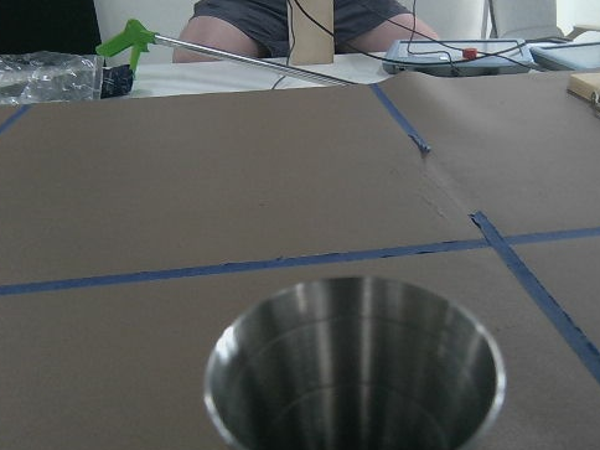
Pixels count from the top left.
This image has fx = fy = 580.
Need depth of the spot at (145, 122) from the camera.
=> Around 60.7 cm
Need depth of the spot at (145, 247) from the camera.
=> Around 37.4 cm
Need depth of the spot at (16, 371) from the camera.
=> Around 27.8 cm
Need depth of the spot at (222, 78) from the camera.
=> Around 119.0 cm
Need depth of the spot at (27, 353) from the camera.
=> Around 28.9 cm
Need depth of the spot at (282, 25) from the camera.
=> Around 153.1 cm
